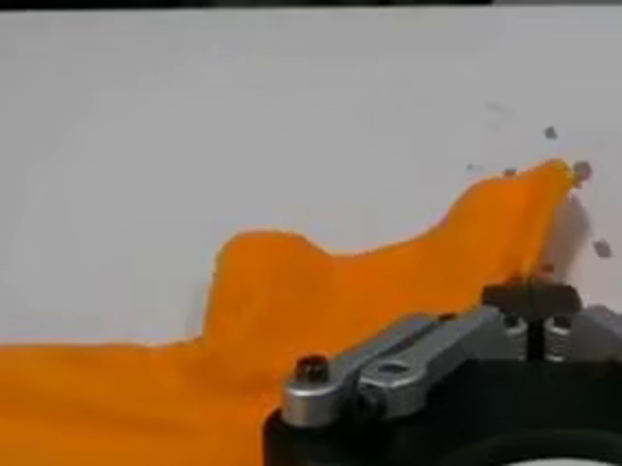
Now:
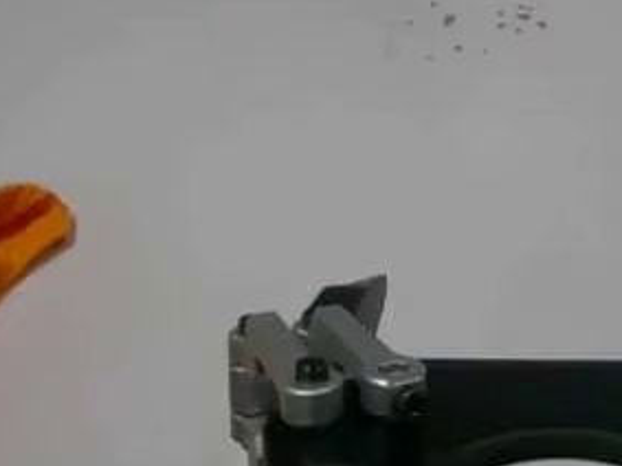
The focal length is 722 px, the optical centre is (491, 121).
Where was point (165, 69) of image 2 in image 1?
[74, 241]
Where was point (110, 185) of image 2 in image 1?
out of view
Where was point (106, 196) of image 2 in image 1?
out of view
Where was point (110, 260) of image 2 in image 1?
out of view
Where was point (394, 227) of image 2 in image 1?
out of view
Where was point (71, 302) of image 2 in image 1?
out of view
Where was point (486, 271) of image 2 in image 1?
out of view
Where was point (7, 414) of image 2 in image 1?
out of view
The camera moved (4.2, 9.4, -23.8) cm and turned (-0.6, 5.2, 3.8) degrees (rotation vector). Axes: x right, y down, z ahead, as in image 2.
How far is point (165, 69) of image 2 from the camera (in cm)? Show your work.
In image 1: (74, 241)
Lens distortion: small
Without the rotation = (74, 241) rotated by (0.6, -5.2, -3.8) degrees = (-8, 271)
Shift in y = 271 - 69 = 202 px
Pixels from centre = 271 - 121 = 150 px
Depth = (focal length × move down - pixels from centre × move ahead) / shift = (722 × 9.4 - 150 × (-23.8)) / 202 = (6786.8 - (-3570)) / 202 = 10356.8 / 202 = 51.3 cm
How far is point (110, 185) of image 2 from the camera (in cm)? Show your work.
In image 1: out of view, so can't triangulate
Depth ≈ 40.9 cm
